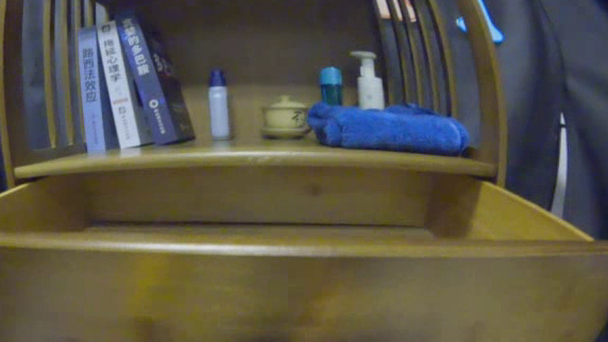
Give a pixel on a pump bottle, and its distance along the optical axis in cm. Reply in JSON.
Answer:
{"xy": [369, 79], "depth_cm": 59.6}

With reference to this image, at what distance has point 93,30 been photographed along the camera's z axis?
450 mm

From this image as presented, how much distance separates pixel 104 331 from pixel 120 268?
45 millimetres

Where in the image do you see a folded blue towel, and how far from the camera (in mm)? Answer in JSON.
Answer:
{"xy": [388, 127], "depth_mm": 387}

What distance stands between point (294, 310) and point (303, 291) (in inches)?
0.43

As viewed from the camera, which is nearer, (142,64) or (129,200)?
(129,200)

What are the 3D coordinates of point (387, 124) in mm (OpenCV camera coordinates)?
(96, -63, 388)

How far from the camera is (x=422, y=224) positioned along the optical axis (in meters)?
0.466

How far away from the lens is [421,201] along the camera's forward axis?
0.459 meters

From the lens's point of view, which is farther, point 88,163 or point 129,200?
point 129,200

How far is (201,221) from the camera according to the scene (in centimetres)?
43.3

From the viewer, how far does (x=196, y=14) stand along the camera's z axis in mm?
625

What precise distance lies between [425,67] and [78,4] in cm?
56.5

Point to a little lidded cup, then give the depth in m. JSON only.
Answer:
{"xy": [285, 117], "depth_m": 0.559}

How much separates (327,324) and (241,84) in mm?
597

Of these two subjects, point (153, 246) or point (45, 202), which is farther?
point (45, 202)

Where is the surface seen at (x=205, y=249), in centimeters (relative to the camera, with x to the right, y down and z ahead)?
(-3.4, 3.1, 11.6)

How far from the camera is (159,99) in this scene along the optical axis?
0.480m

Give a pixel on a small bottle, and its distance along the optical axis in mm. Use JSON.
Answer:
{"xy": [219, 105], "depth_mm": 558}

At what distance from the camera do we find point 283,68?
65.8cm

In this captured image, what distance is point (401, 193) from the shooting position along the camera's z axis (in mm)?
455

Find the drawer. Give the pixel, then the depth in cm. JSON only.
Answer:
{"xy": [249, 310], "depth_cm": 12.4}
